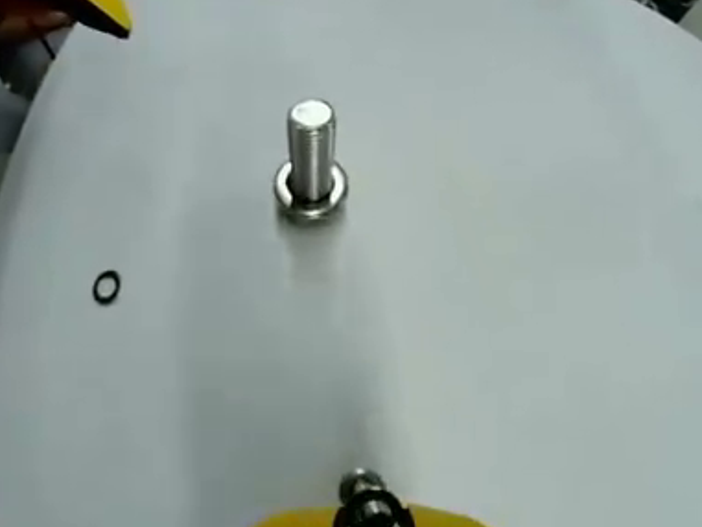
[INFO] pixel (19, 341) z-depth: 161 mm
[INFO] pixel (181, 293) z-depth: 177 mm
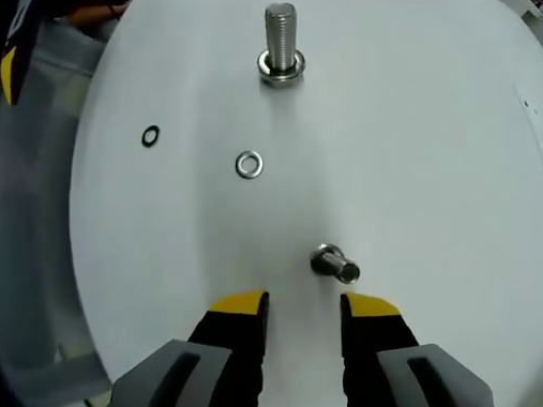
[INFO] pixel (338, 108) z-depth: 152 mm
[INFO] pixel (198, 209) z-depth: 148 mm
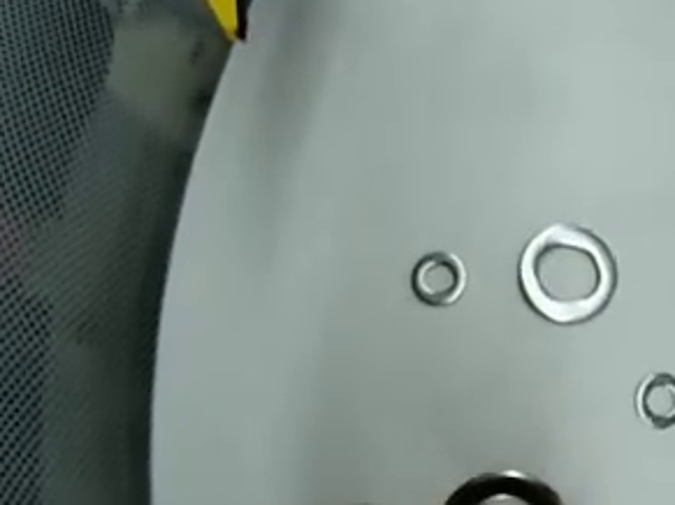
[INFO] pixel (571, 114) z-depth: 178 mm
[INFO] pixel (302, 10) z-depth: 243 mm
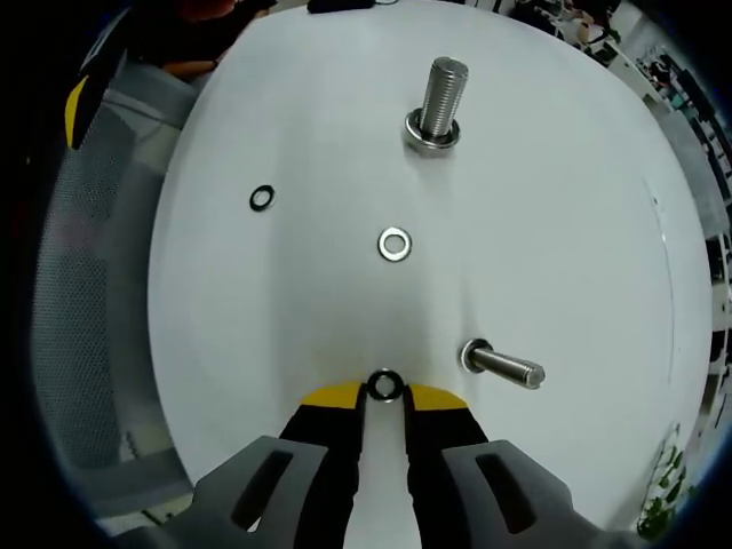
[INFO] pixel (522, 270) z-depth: 129 mm
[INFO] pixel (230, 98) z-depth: 158 mm
